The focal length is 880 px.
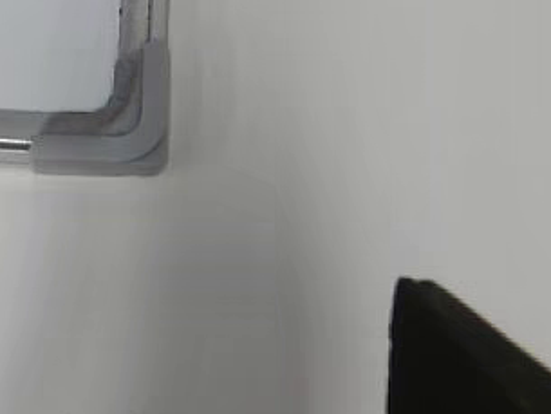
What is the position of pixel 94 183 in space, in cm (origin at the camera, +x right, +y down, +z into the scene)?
(-6.4, -0.8, 30.8)

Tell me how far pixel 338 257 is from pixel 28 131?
117mm

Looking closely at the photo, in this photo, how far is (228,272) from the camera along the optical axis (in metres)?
0.308

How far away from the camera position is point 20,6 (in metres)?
0.316

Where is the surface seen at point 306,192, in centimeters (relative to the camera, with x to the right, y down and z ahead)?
(1.1, -0.5, 32.1)

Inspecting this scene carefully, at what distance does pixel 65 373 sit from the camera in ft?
0.949

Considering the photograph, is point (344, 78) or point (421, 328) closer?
point (421, 328)

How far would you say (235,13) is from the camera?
335mm

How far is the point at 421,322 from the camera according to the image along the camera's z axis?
11.2cm

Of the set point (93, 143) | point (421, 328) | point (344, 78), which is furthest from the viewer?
point (344, 78)

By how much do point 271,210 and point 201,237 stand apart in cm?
2.7

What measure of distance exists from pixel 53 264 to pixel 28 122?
0.165ft

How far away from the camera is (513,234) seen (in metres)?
0.329

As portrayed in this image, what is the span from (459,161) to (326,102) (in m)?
0.053

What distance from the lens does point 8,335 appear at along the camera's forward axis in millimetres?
289

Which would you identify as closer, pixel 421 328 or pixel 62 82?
pixel 421 328

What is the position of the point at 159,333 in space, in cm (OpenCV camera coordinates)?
(-3.9, 4.3, 29.8)

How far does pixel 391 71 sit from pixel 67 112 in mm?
122

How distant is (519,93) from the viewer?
1.132 feet

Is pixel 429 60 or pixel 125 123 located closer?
pixel 125 123

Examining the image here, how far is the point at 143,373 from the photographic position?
0.963ft

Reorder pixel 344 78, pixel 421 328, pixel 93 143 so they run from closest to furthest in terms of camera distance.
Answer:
pixel 421 328, pixel 93 143, pixel 344 78

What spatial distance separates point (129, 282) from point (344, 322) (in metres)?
0.074
